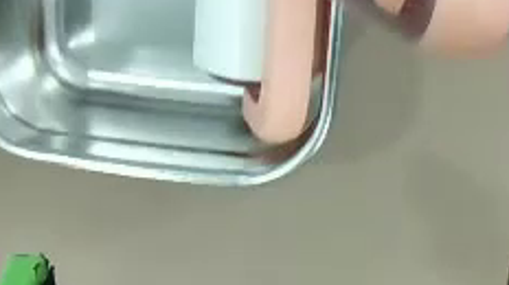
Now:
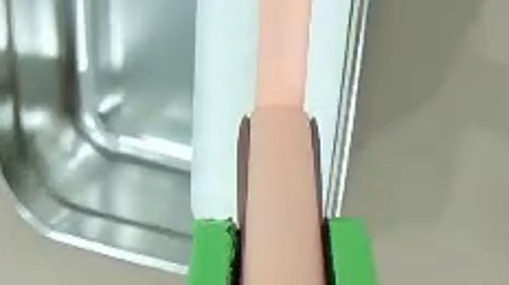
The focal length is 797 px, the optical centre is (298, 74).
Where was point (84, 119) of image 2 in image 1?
[52, 53]
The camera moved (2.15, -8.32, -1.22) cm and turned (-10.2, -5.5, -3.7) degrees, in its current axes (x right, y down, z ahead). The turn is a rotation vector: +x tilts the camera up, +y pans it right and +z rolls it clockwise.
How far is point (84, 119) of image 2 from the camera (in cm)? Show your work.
Match in image 1: (52, 53)
Lens distortion: too large to triangulate
Estimated depth ~ 31.3 cm
